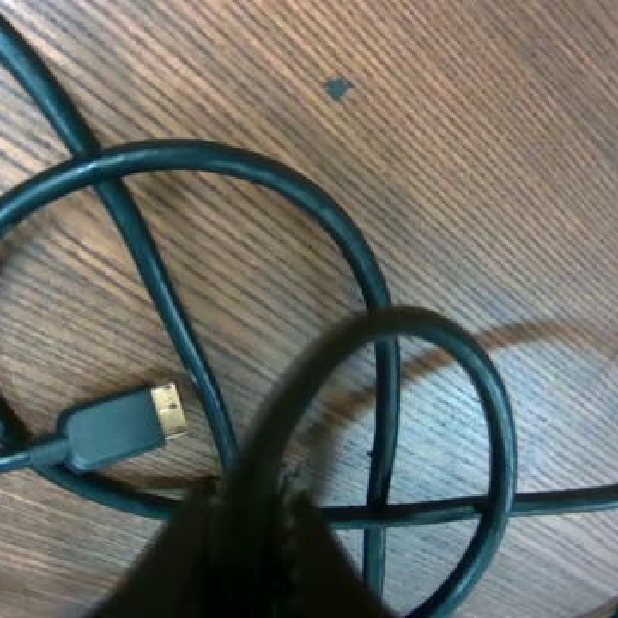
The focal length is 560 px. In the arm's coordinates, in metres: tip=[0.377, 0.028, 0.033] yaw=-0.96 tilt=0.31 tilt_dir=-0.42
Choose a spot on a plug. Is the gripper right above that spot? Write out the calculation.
Plug: pixel (122, 426)
Where the gripper would land: (206, 401)
Offset right in the image ≈ -0.020 m
Offset up in the image ≈ -0.001 m
Image right, in the arm's axes = (cos(yaw), sin(yaw)) = (cos(-0.96), sin(-0.96)) = (0.574, -0.819)
Image up, in the arm's axes = (-sin(yaw), cos(yaw)) = (0.819, 0.574)
Move = offset right × image right + offset up × image up = -0.020 × (0.574, -0.819) + (-0.001) × (0.819, 0.574) = (-0.012, 0.016) m
Goal = tip + move = (0.377, 0.028) + (-0.012, 0.016) = (0.365, 0.044) m
Distance to move = √((-0.012)² + 0.016²) = 0.02000 m
Lined up (within 0.02 m)? 0.02000 ≥ 0.02, so no
